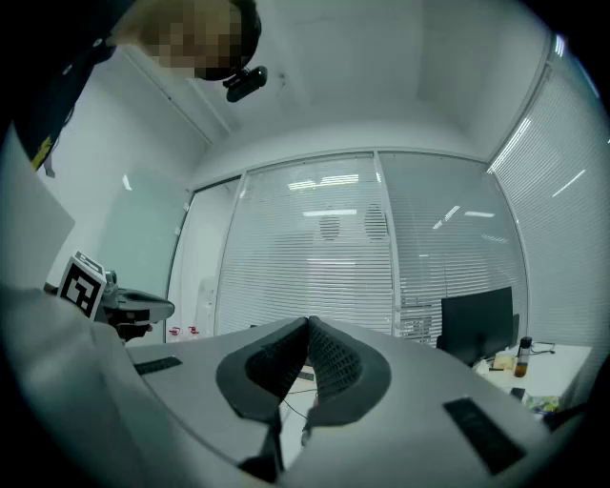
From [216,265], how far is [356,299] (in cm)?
116.5

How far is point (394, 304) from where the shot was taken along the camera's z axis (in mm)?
750

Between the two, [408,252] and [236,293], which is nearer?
[408,252]

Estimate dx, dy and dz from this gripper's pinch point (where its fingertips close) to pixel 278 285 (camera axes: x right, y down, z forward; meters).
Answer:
(-0.186, 0.245, 0.873)

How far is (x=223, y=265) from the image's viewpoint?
45.50 inches

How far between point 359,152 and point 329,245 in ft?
2.95

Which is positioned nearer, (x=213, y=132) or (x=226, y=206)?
(x=226, y=206)

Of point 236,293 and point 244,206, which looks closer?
point 236,293

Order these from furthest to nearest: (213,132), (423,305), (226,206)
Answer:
(213,132) > (226,206) > (423,305)

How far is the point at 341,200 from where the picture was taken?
3.471 ft

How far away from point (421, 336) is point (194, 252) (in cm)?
218.6

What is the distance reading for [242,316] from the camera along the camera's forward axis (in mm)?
967

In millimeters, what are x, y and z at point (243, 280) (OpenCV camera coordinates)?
(-493, 296, 1061)

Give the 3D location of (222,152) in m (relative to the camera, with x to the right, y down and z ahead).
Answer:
(-1.264, -1.378, 1.783)

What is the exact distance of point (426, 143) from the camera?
98.1 cm

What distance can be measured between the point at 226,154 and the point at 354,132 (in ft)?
5.58

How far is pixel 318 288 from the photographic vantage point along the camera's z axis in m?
0.91

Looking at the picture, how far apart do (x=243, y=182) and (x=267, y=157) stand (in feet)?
1.23

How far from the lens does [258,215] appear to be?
4.001 feet

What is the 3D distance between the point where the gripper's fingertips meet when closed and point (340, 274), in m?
0.84

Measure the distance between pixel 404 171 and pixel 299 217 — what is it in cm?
96.0

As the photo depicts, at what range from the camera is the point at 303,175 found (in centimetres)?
123.4

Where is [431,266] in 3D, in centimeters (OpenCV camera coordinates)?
(80.5, 15.0, 75.0)

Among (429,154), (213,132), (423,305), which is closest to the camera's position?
(423,305)

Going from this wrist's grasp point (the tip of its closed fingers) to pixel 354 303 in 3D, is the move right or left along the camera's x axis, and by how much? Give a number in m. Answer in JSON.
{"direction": "right", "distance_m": 0.301}

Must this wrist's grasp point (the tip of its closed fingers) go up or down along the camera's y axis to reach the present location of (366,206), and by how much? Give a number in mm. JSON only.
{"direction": "up", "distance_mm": 322}

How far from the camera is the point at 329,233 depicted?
1004mm
